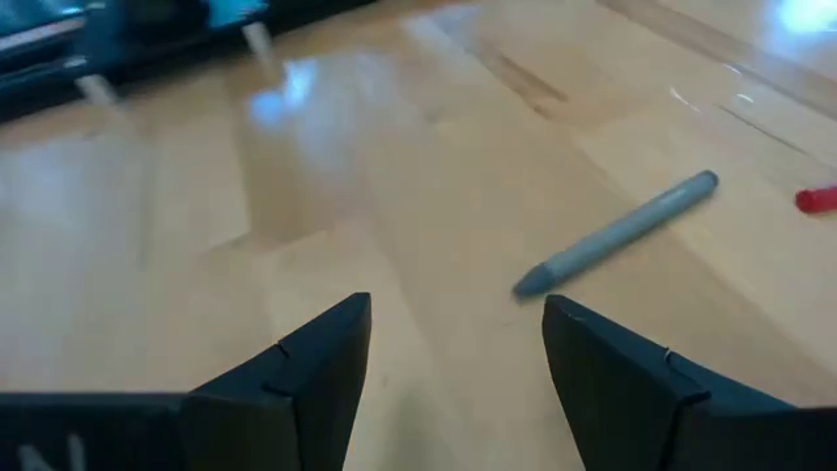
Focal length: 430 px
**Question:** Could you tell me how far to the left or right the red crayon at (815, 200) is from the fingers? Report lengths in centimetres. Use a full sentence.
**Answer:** Relative to the jaws, the side-to-side position of the red crayon at (815, 200) is 12.3 centimetres right.

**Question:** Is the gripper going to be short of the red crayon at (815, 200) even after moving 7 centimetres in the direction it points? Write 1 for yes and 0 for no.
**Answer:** 0

